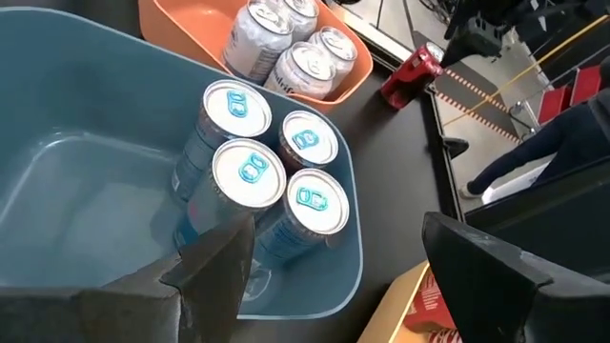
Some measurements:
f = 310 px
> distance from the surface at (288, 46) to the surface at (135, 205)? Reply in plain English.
Estimated: 224 mm.
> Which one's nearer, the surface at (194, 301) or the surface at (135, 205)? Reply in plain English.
the surface at (194, 301)
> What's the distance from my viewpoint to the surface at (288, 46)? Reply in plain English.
337 mm.
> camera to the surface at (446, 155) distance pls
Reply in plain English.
It's roughly 616 mm from the lens.
